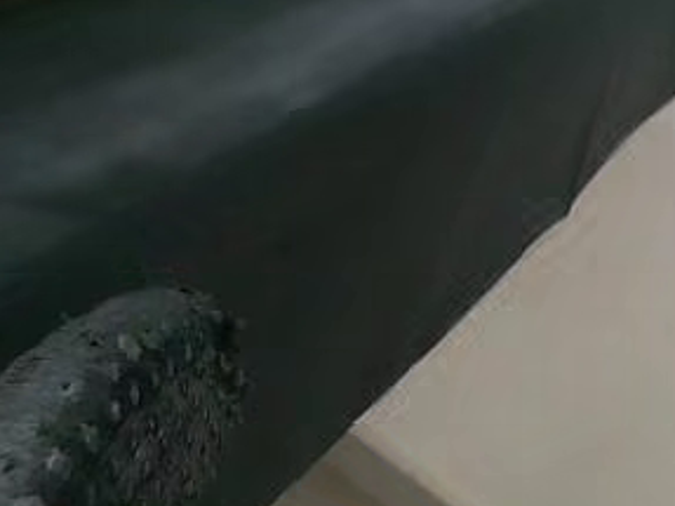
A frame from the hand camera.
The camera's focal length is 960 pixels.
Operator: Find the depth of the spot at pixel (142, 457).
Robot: Close to 79 mm.
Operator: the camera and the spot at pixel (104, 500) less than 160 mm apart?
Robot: yes
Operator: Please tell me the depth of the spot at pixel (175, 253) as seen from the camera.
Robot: Its depth is about 202 mm.
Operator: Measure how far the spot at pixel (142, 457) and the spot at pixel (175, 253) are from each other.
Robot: Best guess: 126 mm.
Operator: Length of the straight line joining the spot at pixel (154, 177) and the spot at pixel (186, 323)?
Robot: Approximately 109 mm.
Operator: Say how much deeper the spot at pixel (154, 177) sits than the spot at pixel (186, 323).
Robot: The spot at pixel (154, 177) sits 104 mm further back.
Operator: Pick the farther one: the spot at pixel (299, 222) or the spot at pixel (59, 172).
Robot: I think the spot at pixel (299, 222).
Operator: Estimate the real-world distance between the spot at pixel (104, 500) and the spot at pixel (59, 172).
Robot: Close to 126 mm.
